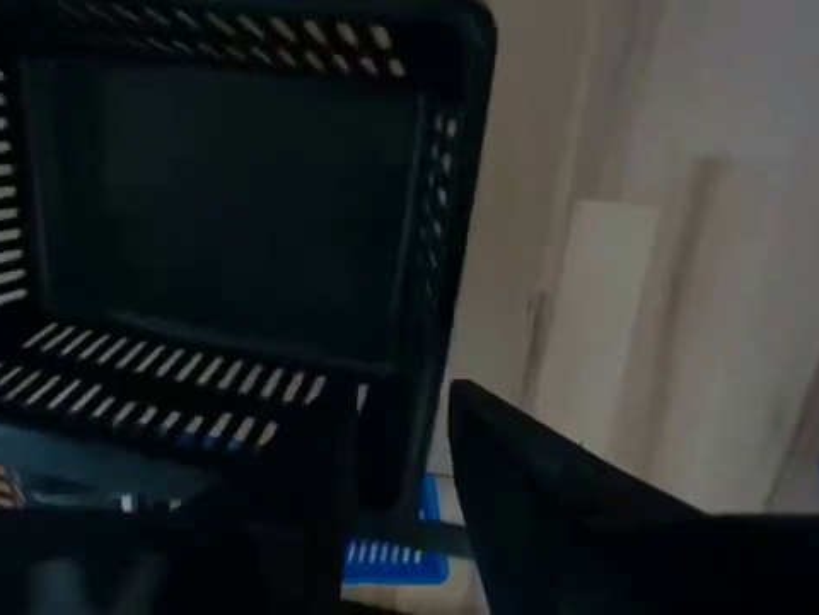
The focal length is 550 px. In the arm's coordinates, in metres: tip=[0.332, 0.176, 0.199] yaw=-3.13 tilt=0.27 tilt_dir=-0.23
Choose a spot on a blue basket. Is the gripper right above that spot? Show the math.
Blue basket: pixel (383, 562)
Going straight down, the gripper lands at: (480, 243)
Offset right in the picture ~ -0.041 m
Offset up in the picture ~ -0.179 m
Picture right, in the arm's axes = (cos(yaw), sin(yaw)) = (cos(-3.13), sin(-3.13)) = (-1.000, -0.012)
Picture up, in the arm's axes = (-sin(yaw), cos(yaw)) = (0.012, -1.000)
Move = offset right * picture right + offset up * picture up = -0.041 * (-1.000, -0.012) + (-0.179) * (0.012, -1.000) = (0.039, 0.179) m
New position = tip + move = (0.332, 0.176) + (0.039, 0.179) = (0.371, 0.355) m
Length of the move = sqrt(0.039**2 + 0.179**2) = 0.183 m
Lined up (within 0.02 m)? 0.183 >= 0.02, so no
